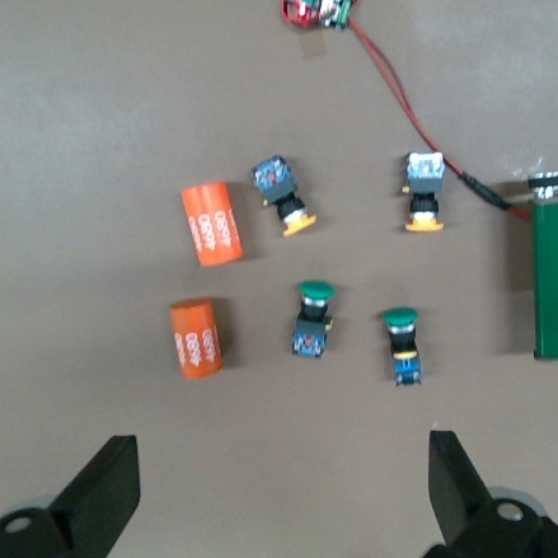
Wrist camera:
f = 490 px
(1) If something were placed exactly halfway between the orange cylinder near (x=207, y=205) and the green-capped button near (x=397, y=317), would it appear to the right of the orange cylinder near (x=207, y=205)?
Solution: yes
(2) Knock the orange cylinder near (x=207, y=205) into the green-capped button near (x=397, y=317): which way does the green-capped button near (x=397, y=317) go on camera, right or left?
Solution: right
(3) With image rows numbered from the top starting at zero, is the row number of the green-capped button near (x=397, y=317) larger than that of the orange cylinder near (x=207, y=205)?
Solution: yes
